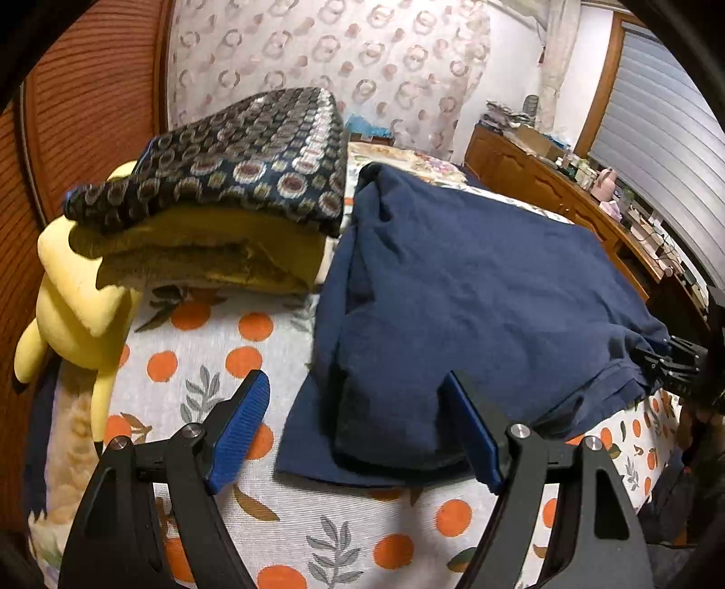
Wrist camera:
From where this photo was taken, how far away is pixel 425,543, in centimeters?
About 9.7 centimeters from the camera.
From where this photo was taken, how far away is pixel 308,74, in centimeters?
About 137.3 centimeters from the camera.
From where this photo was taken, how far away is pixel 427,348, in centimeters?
About 13.3 centimeters from the camera.
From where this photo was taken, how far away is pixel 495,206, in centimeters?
About 30.3 centimeters from the camera.
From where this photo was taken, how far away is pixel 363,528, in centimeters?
About 9.9 centimeters from the camera.
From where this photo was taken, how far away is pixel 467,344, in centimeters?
About 14.3 centimeters from the camera.
